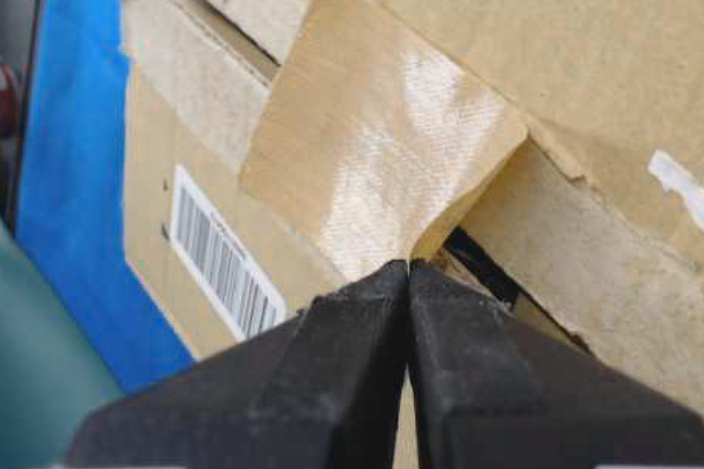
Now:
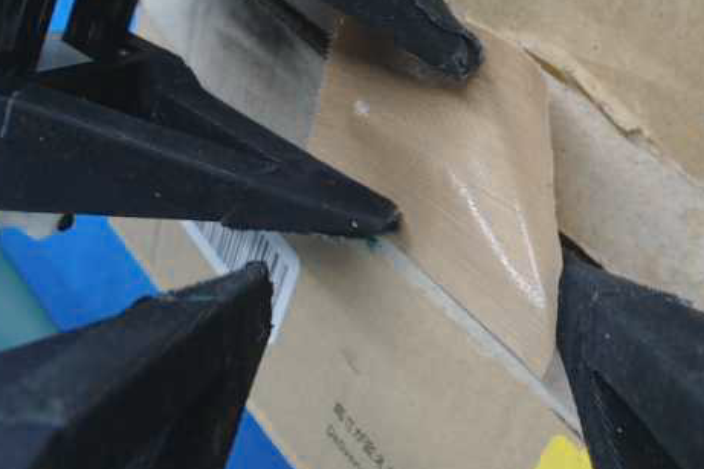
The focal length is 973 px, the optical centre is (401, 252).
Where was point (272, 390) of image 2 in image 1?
hidden
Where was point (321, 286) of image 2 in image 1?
hidden
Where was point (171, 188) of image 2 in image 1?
moved
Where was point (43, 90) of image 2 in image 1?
moved
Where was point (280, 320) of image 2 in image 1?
hidden
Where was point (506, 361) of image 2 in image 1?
hidden
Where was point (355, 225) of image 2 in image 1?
moved
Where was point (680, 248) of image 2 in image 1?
[622, 296]
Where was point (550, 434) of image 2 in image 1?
out of view
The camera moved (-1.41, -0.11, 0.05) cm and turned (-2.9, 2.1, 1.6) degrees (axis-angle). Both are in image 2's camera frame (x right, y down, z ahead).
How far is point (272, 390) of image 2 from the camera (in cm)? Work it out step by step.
Match in image 1: hidden, so can't triangulate
Estimated depth ≈ 23.5 cm
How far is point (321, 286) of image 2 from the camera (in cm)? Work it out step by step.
Match in image 1: hidden, so can't triangulate
Estimated depth ≈ 21.1 cm
